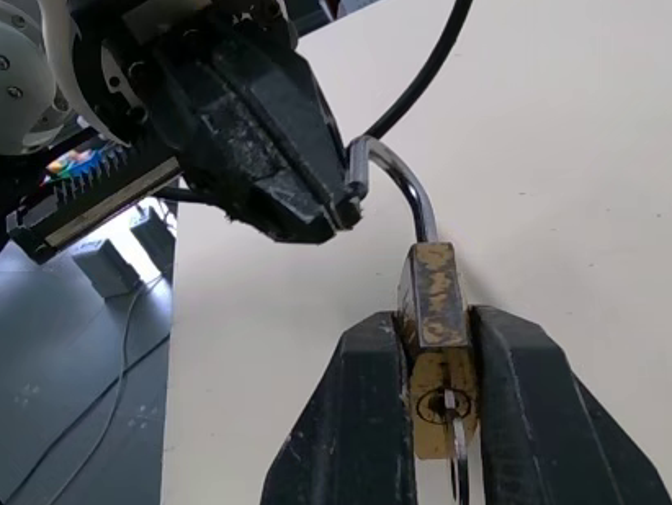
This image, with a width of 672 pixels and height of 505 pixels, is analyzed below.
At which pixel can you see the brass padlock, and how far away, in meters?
(434, 344), 0.085 meters

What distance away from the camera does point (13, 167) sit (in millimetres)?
255

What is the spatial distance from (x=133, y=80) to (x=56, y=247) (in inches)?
1.93

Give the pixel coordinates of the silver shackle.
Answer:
[406,192]

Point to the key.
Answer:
[455,442]

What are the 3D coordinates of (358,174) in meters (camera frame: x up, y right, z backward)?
(0.013, 0.004, -0.111)

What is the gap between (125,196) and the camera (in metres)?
0.161

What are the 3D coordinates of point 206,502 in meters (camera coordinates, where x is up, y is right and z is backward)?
(-0.100, -0.051, -0.255)

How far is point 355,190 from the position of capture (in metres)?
0.108

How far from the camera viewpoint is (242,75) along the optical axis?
13.3 centimetres

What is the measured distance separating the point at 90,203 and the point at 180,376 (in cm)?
17.6

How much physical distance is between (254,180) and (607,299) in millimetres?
178

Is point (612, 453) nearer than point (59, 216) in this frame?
Yes

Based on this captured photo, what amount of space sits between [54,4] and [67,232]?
0.053 m

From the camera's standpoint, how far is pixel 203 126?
127 millimetres

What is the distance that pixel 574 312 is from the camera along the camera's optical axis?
0.246m

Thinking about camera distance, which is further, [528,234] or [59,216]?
[528,234]

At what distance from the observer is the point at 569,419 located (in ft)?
0.220

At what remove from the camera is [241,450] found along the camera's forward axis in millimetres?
268
